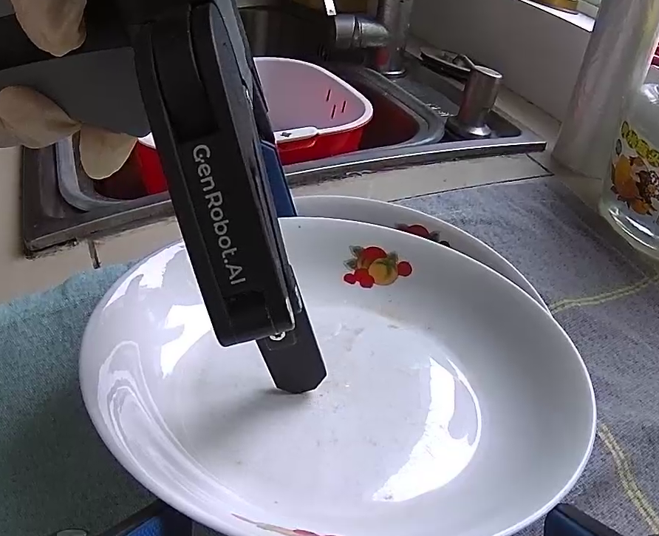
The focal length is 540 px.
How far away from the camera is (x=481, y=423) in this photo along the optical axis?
0.558 feet

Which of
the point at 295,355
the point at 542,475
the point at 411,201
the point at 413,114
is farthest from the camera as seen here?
the point at 413,114

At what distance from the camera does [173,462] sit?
13.4 cm

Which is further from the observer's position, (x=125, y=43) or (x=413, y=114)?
(x=413, y=114)

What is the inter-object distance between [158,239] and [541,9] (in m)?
0.465

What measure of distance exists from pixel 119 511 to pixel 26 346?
0.110m

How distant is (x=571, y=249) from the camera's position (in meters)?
0.349

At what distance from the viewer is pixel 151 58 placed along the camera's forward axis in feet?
0.385

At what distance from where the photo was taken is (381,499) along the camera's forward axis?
0.145 metres

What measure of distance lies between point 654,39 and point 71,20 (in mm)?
417

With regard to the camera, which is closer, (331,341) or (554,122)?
(331,341)

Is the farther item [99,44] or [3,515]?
[3,515]

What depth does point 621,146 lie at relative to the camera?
35.7cm

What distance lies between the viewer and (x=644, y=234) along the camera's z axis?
0.361 m

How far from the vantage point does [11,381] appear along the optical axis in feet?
0.762

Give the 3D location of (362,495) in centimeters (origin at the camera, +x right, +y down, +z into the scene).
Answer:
(0.9, 6.4, 14.6)

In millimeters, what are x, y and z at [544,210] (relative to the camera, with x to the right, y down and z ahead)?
(155, -46, 382)

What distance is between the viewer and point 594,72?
0.401 meters

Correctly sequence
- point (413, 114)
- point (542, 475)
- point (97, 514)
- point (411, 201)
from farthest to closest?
point (413, 114)
point (411, 201)
point (97, 514)
point (542, 475)

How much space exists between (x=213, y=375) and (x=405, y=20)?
0.503 m

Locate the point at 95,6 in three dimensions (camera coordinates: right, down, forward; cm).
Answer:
(-6.6, -7.7, 13.4)

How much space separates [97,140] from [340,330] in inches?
4.32

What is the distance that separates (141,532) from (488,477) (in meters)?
0.100
